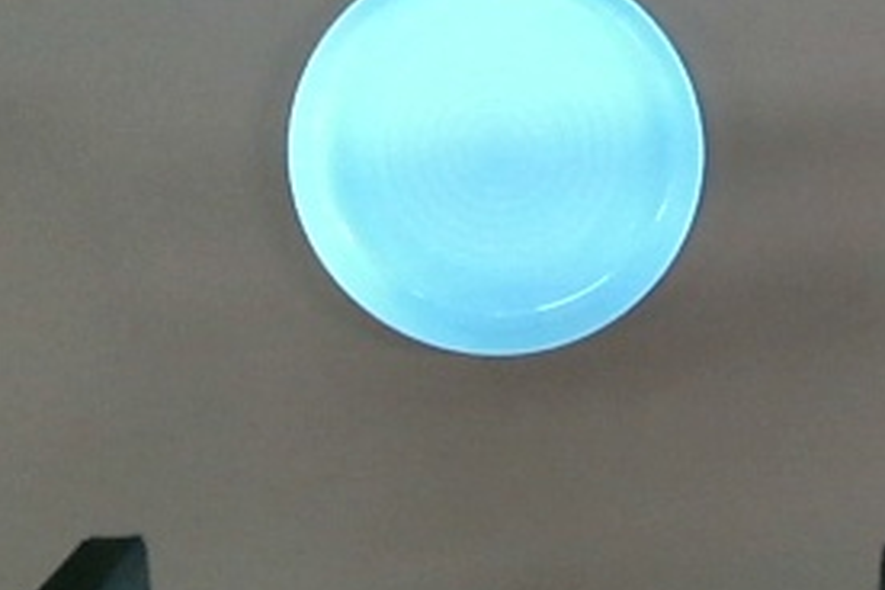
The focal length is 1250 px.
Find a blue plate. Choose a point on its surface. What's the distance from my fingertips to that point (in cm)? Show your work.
Where the fingertips would meet: at (528, 575), depth ≈ 16.4 cm
Blue plate: at (492, 117), depth ≈ 56.8 cm
Forward = object depth - fingertip depth = 56.8 - 16.4 = 40.4 cm
Right of the fingertips ≈ -4.3 cm
Down from the fingertips ≈ -6.3 cm
Straight-line distance = √(forward² + right² + down²) = √(40.4² + (-4.3)² + (-6.3)²) = 41.1 cm
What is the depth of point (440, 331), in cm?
57.4
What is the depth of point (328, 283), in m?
0.58
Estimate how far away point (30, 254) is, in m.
0.57
